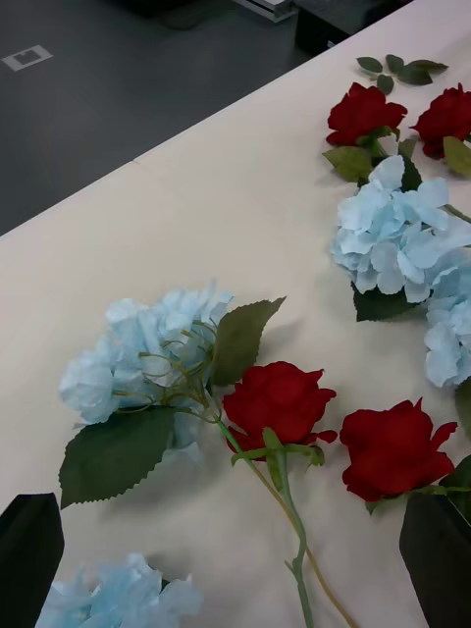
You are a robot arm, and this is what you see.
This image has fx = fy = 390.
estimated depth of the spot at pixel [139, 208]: 46.4 cm
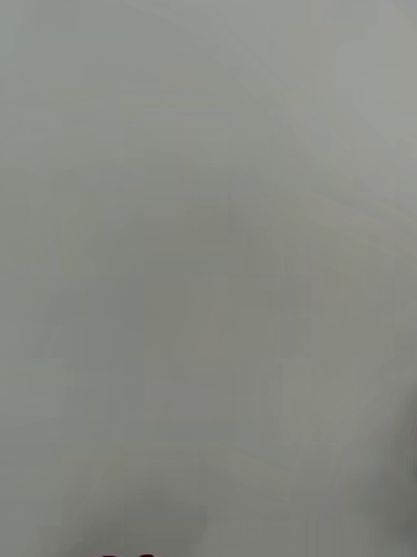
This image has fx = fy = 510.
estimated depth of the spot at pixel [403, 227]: 33.2 cm
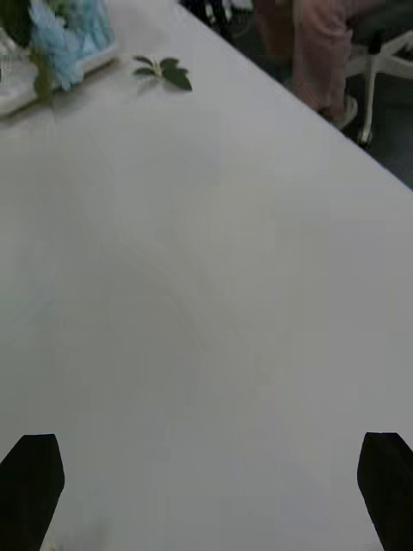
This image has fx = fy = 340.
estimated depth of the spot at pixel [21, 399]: 43.6 cm
